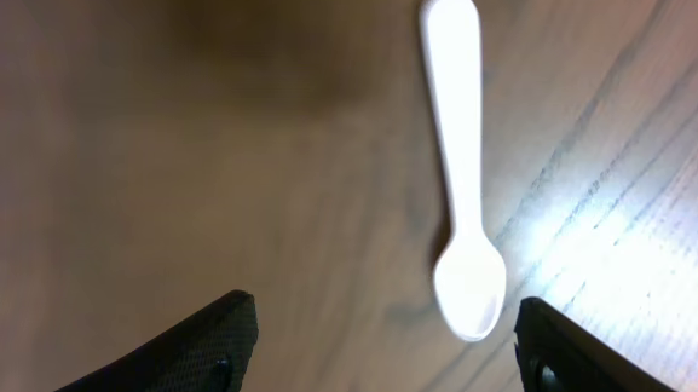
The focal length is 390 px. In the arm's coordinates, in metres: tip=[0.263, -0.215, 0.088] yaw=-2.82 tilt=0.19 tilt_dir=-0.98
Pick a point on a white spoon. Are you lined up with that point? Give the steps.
White spoon: pixel (468, 275)
Going straight down, the gripper lands at: (394, 204)
Offset right in the picture ≈ 0.037 m
Offset up in the picture ≈ -0.035 m
Picture right, in the arm's axes = (cos(yaw), sin(yaw)) = (cos(-2.82), sin(-2.82)) = (-0.949, -0.316)
Picture up, in the arm's axes = (-sin(yaw), cos(yaw)) = (0.316, -0.949)
Move = offset right × picture right + offset up × picture up = 0.037 × (-0.949, -0.316) + (-0.035) × (0.316, -0.949) = (-0.046, 0.022) m
Target = tip + move = (0.263, -0.215) + (-0.046, 0.022) = (0.217, -0.193) m
Length of the move = √((-0.046)² + 0.022²) = 0.051 m
Lined up (within 0.02 m)? 0.051 ≥ 0.02, so no
